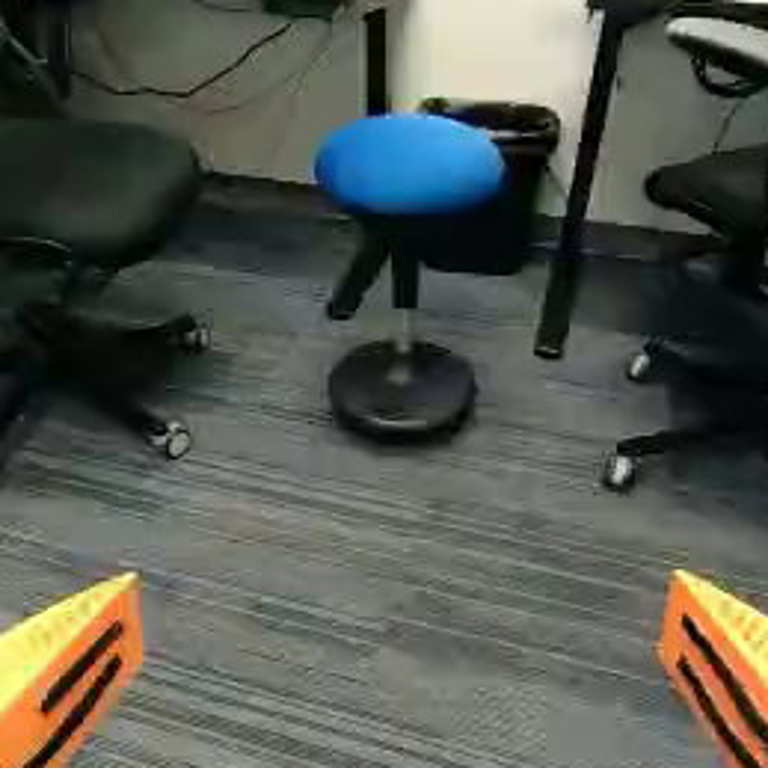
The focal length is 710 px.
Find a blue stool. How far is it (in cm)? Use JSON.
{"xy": [398, 173], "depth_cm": 112.6}
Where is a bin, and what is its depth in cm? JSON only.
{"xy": [490, 238], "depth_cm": 196.0}
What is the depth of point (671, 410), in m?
1.577
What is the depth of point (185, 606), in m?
1.186
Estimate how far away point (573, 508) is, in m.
1.362
